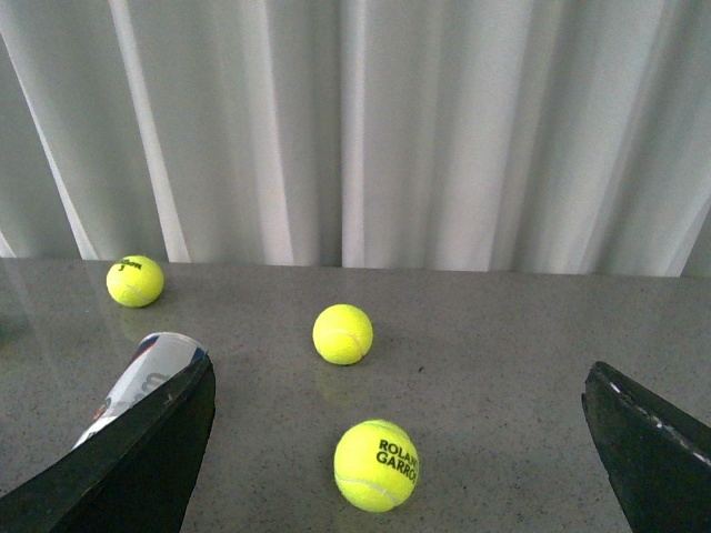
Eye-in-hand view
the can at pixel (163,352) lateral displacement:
Left by 180 millimetres
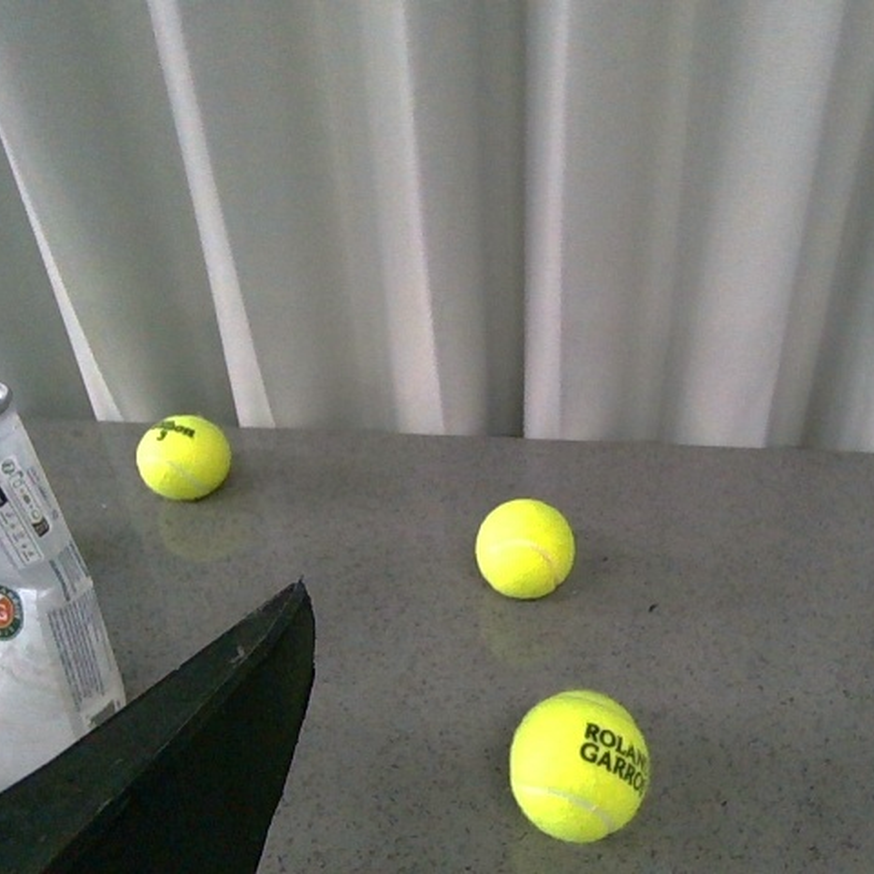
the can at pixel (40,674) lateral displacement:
Left by 231 millimetres
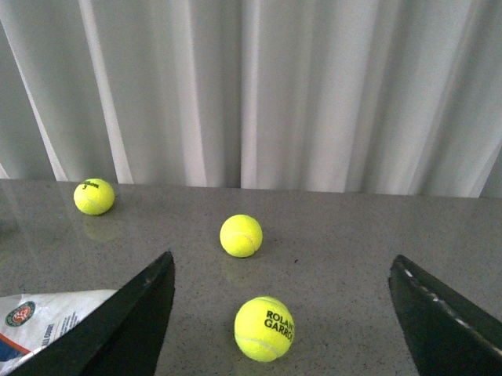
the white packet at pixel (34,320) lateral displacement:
Left by 238 millimetres
